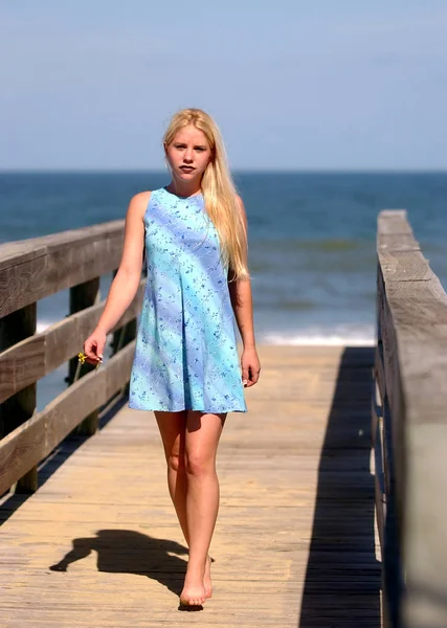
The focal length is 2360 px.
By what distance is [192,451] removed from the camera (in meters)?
7.22

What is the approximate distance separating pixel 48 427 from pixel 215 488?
2586 millimetres

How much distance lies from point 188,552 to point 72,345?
2811 mm

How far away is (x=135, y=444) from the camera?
38.8 feet

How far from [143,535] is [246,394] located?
5683 millimetres

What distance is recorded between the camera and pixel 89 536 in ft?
28.4

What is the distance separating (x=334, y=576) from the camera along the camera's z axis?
7.79 m

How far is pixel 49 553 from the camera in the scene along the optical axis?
823 cm

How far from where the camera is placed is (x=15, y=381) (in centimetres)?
881

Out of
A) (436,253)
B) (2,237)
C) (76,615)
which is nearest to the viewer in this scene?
(76,615)

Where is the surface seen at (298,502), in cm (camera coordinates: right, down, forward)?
(31, 77, 960)

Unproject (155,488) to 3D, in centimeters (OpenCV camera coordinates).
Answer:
(-29, 75, 1010)

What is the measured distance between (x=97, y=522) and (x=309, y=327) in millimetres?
21701

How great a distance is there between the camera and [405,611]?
11.8 feet

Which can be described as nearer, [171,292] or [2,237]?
[171,292]

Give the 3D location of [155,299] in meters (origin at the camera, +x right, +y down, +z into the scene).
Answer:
(-0.21, -0.04, 7.27)

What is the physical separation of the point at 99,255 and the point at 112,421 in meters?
1.54

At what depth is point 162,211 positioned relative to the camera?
736cm

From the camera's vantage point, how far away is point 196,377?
7.18m

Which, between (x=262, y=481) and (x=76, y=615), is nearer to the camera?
(x=76, y=615)

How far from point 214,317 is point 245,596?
2.90ft

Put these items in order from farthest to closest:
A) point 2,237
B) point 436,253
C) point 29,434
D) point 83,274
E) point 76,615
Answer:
point 2,237, point 436,253, point 83,274, point 29,434, point 76,615

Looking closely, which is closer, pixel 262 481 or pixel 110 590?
pixel 110 590
